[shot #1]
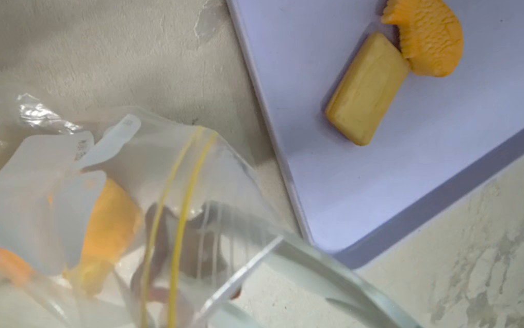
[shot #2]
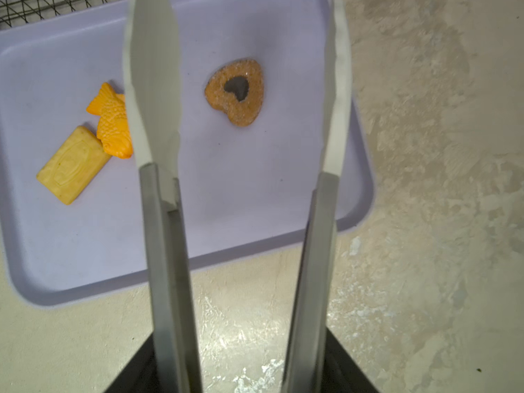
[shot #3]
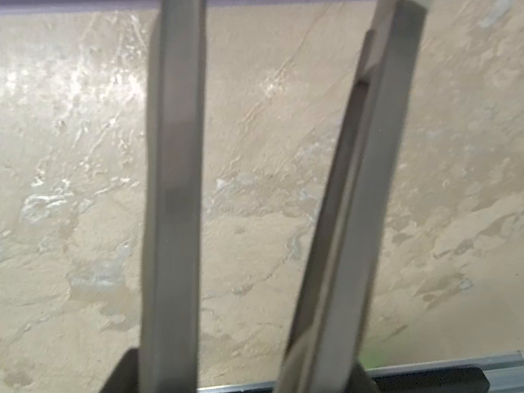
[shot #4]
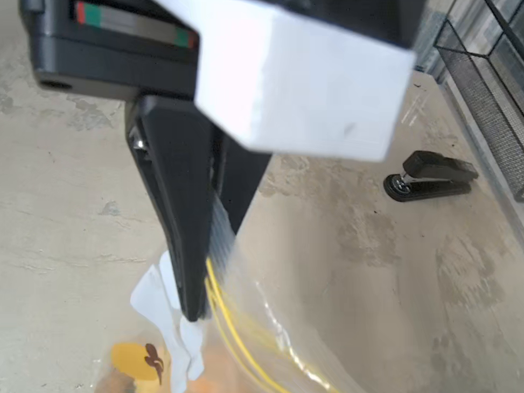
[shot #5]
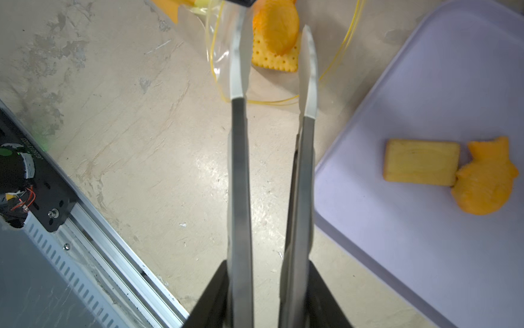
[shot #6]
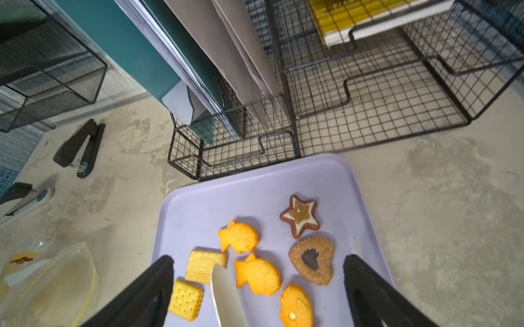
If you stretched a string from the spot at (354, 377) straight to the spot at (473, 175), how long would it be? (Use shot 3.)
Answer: About 16.4 cm
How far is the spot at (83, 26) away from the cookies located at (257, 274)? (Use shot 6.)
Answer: About 32.7 cm
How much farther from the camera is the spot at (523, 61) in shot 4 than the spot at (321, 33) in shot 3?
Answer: 37.6 cm
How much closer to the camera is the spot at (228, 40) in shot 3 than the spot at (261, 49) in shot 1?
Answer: 3.8 cm
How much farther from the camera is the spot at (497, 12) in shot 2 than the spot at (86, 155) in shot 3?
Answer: 6.4 cm
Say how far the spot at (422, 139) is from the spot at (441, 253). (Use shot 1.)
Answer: About 9.4 cm
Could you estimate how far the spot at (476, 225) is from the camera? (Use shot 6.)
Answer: About 20.3 cm
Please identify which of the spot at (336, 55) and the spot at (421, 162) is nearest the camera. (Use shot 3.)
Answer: The spot at (336, 55)
